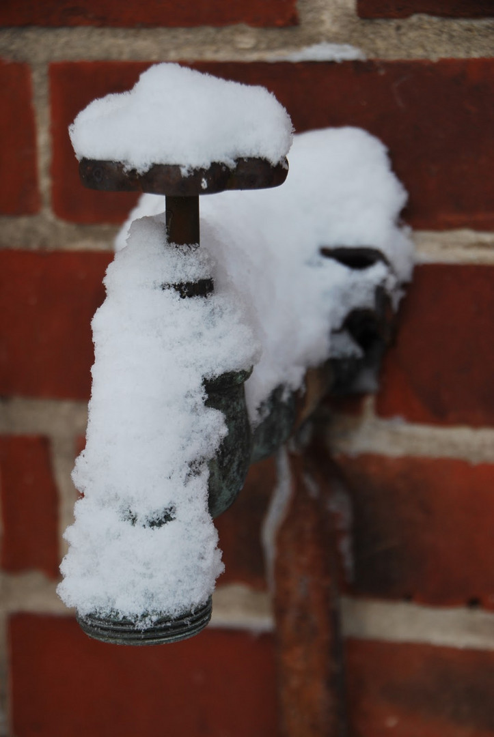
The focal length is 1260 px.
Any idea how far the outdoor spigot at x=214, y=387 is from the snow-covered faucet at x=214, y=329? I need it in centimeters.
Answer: 1.5 centimeters
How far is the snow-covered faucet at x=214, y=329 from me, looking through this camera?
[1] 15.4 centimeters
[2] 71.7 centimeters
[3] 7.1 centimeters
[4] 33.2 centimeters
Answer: [4]
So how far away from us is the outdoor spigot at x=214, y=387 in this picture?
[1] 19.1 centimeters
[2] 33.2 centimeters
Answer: [2]
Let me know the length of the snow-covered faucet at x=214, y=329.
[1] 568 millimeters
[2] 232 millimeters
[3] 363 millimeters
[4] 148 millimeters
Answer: [4]
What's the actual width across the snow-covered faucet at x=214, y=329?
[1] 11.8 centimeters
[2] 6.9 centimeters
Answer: [2]
